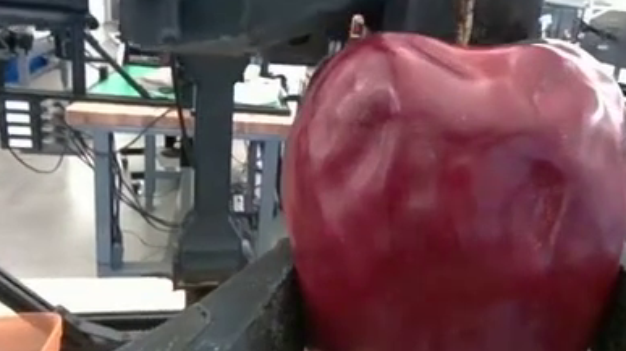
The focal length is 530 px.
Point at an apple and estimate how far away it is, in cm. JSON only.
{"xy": [455, 227], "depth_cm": 7.4}
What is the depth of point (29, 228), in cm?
271.4
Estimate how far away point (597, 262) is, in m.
0.079
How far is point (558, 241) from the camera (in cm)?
7.7
